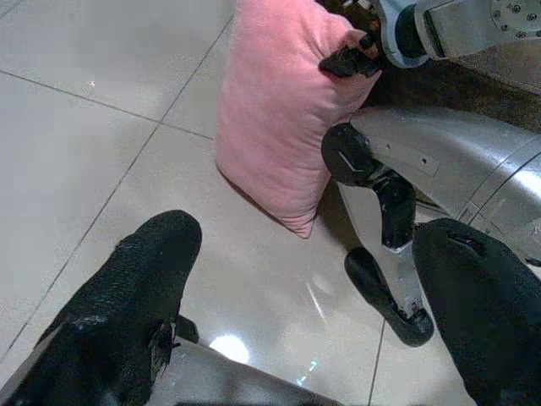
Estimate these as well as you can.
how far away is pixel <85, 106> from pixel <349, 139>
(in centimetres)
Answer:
66.9 centimetres
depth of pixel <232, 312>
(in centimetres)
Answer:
63.8 centimetres
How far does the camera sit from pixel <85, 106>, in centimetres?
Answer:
80.5 centimetres
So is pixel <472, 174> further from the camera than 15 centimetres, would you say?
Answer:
yes
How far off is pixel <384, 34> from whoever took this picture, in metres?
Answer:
0.321 metres
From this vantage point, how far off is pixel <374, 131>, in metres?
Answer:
0.403 metres
